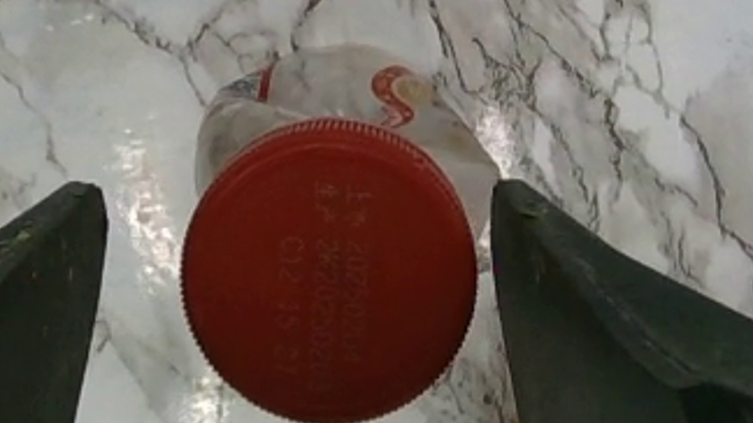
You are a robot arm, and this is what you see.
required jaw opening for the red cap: 0.040 m
